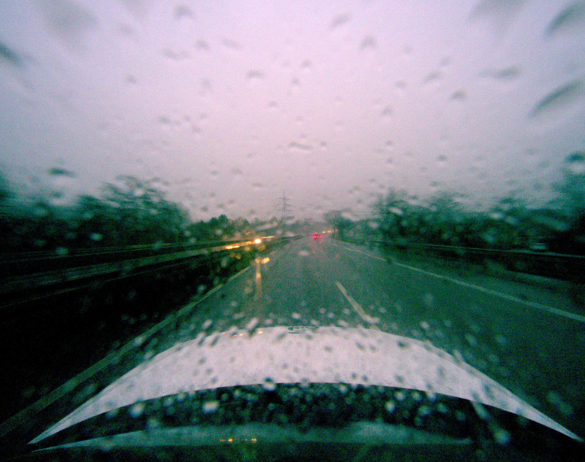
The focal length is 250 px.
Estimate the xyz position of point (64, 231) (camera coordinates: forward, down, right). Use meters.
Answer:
(22.43, 0.05, -20.42)

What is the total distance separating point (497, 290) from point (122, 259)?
361 inches

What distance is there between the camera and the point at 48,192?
993 inches

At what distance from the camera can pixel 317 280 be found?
818 cm

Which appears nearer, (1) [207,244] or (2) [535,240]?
(1) [207,244]

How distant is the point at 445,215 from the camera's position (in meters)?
26.5

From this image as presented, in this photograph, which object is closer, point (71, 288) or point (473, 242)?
point (71, 288)

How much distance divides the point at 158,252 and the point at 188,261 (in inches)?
65.6

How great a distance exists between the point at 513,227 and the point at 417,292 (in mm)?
65478

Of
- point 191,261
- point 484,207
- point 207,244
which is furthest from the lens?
point 484,207

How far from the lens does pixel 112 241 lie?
2736 cm

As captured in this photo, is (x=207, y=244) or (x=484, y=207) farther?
(x=484, y=207)

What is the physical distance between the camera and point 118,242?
94.2ft

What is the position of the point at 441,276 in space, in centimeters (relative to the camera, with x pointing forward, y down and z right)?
(862, 159, 528)

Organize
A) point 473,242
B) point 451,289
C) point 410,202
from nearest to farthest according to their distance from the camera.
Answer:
point 451,289, point 473,242, point 410,202

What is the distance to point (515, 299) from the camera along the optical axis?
18.3ft

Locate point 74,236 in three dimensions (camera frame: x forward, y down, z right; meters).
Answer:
(23.11, 0.46, -20.20)

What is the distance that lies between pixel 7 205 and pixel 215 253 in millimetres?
18706

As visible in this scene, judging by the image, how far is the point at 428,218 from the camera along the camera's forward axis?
29586 mm

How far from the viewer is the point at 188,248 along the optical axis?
830cm

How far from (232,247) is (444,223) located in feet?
77.9

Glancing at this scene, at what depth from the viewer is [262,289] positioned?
681 centimetres

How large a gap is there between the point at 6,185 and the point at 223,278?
68.7ft
